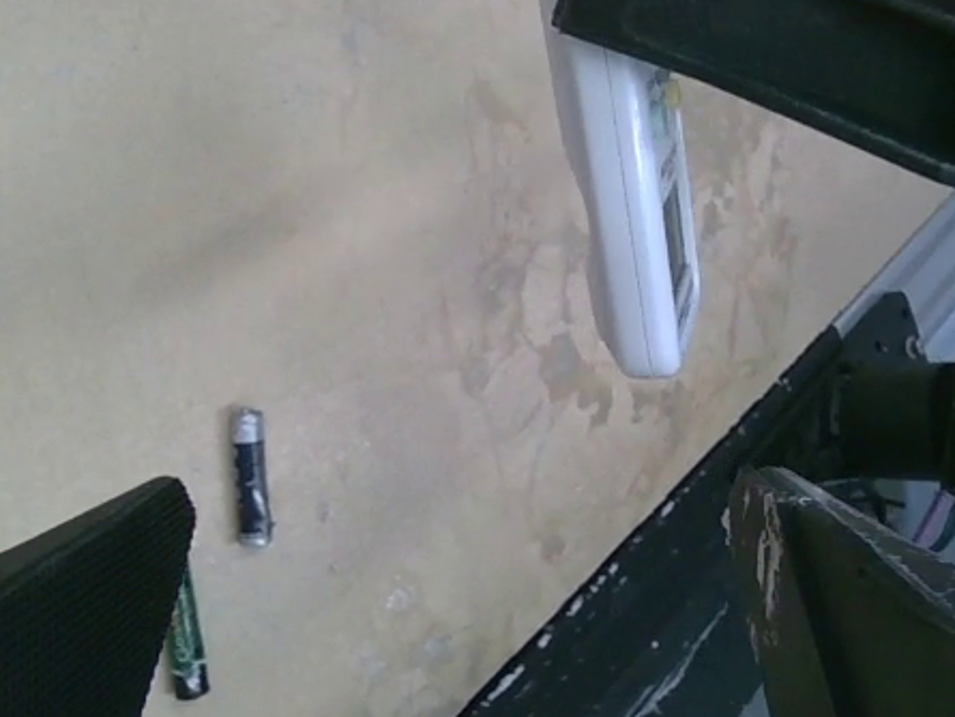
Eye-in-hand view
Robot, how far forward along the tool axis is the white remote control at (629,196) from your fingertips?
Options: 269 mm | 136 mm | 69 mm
69 mm
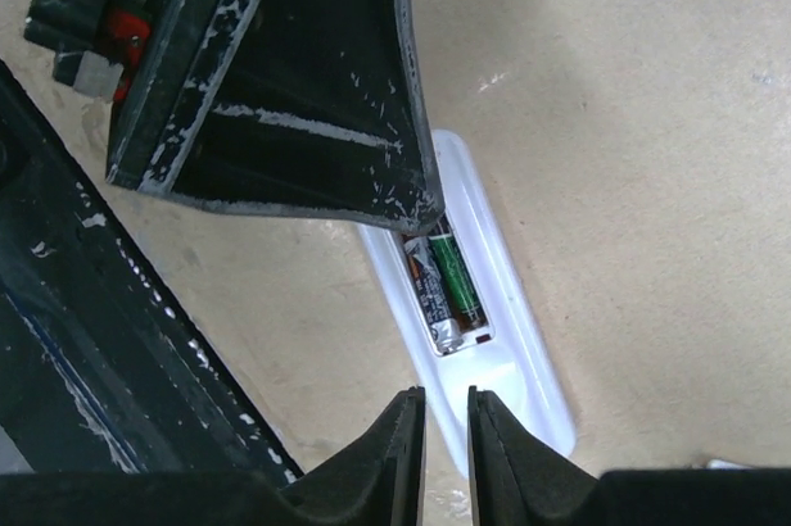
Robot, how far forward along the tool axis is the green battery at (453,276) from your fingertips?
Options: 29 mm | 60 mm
60 mm
